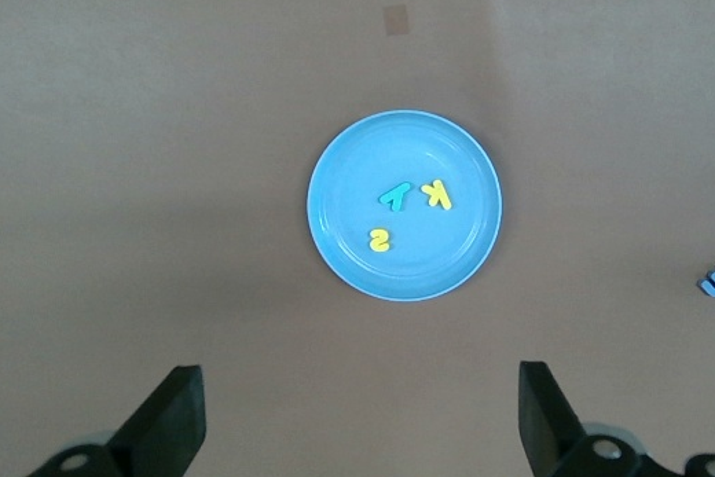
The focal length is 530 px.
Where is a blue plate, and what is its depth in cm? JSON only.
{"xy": [403, 193], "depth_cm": 55.7}
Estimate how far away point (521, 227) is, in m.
0.568
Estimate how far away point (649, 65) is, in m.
0.545
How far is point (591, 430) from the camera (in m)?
0.594
